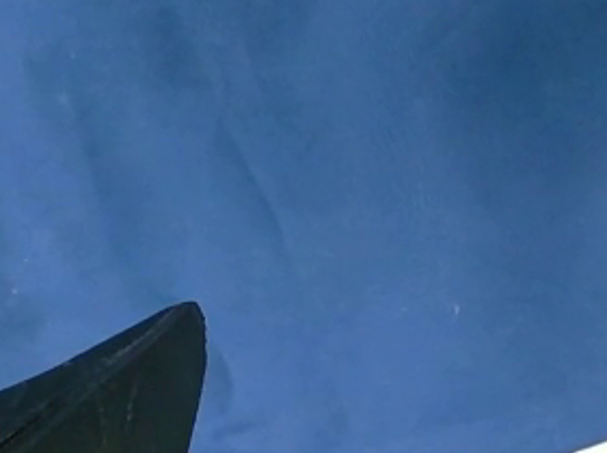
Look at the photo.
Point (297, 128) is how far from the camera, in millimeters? 230 millimeters.
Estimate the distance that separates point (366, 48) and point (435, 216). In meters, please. 0.051 meters.
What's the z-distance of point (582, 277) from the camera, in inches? 9.1 inches.
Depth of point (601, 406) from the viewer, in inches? 9.9 inches.
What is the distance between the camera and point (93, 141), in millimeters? 250 millimeters.
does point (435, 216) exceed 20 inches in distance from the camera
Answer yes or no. No.
